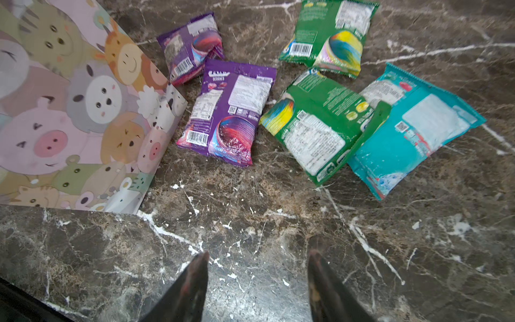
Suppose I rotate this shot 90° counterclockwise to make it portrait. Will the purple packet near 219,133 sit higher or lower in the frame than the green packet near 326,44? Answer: lower
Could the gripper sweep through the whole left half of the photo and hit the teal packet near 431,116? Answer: no
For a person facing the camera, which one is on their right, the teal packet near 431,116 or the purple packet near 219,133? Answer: the purple packet
